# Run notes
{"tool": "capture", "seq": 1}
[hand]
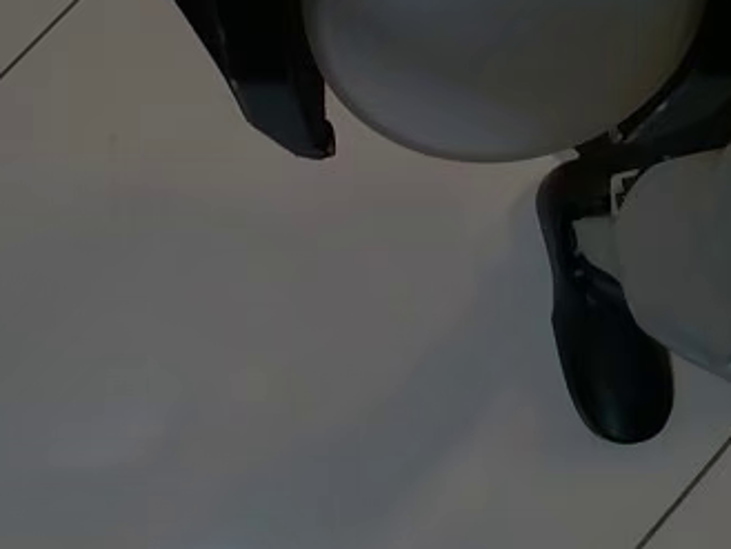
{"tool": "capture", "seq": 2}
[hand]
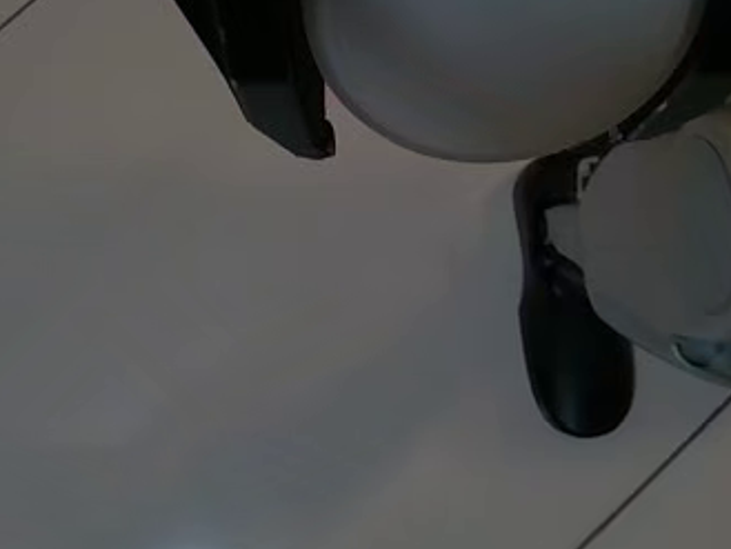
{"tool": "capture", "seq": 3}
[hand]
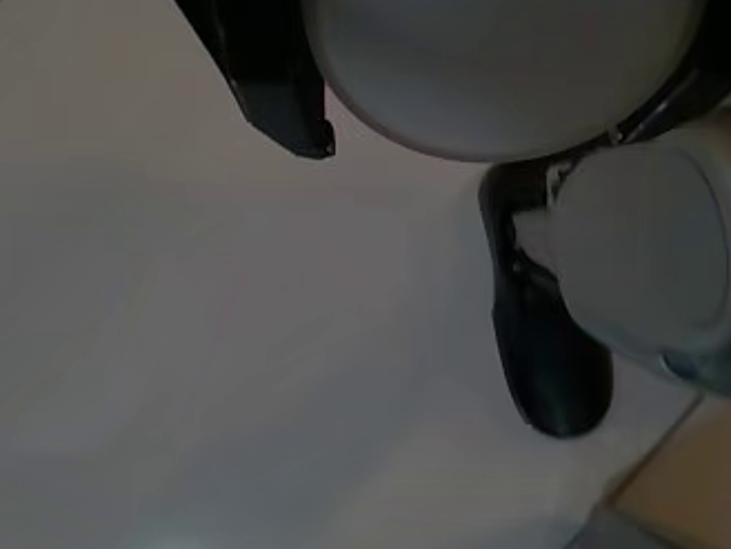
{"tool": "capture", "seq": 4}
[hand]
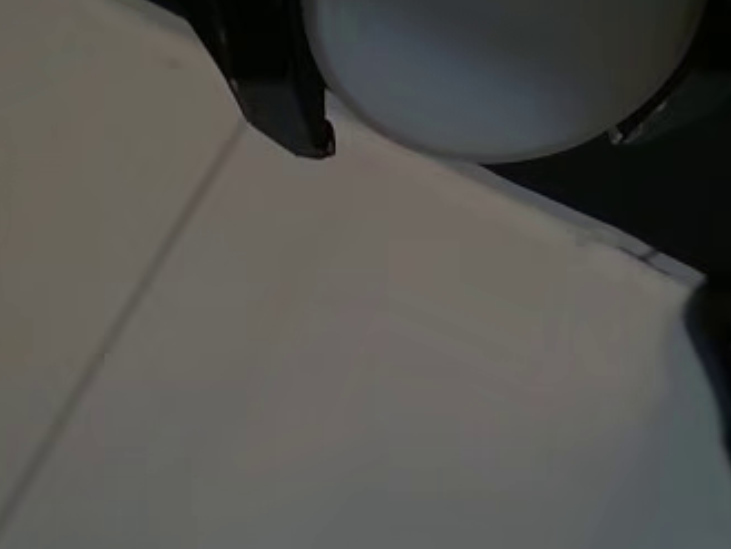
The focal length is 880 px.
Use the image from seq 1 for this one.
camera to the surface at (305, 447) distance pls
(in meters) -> 0.571
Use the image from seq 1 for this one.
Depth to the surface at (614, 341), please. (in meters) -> 0.561
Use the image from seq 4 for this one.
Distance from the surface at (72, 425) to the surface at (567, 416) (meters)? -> 0.351
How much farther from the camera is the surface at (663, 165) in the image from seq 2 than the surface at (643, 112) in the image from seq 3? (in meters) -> 0.181
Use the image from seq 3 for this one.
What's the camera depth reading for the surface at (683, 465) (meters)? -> 0.574
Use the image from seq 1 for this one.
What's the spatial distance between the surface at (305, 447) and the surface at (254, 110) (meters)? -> 0.494
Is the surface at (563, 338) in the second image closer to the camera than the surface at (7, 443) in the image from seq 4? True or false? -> True.
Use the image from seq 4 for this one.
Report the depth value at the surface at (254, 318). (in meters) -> 0.631
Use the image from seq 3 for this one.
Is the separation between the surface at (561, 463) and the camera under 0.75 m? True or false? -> True.
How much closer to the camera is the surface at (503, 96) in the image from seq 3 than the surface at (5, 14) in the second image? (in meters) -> 0.555
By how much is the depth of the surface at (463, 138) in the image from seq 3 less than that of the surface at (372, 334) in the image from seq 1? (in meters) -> 0.482
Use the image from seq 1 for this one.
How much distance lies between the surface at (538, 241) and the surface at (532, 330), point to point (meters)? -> 0.058
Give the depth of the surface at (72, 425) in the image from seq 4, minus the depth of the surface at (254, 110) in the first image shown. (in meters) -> 0.554
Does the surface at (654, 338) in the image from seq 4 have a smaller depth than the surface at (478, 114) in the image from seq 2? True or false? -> False.
